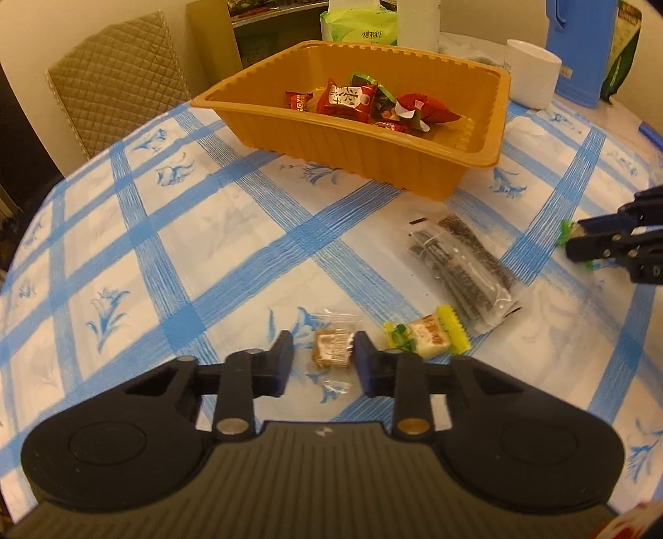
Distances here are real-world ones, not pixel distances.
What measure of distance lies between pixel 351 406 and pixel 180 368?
103mm

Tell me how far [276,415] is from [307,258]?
0.352 feet

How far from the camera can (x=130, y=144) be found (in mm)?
372

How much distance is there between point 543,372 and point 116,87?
118.2 cm

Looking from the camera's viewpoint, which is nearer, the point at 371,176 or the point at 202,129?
the point at 371,176

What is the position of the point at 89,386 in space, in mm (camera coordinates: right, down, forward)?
(-177, 94, 169)

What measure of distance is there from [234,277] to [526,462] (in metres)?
0.202

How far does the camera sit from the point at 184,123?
375 millimetres

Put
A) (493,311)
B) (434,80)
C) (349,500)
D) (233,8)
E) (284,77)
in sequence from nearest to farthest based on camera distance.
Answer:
(349,500), (493,311), (434,80), (284,77), (233,8)

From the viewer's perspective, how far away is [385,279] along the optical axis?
0.653ft

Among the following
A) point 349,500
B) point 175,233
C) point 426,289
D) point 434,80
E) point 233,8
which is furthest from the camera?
point 233,8

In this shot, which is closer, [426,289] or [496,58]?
[426,289]

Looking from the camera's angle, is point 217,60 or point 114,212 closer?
point 114,212

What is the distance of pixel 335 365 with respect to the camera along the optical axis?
0.164 m

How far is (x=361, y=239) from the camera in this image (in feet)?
0.722

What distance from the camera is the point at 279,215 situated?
24.2 centimetres

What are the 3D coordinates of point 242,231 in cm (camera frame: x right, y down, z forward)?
(-6.4, -2.4, 23.7)

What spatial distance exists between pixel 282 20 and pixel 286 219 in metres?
1.296

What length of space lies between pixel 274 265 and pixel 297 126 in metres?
0.112

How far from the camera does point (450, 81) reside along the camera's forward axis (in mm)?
292

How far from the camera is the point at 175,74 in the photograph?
82.4 cm

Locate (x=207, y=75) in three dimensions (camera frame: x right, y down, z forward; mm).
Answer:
(-481, -772, 1043)

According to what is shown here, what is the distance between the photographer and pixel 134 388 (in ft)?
0.229
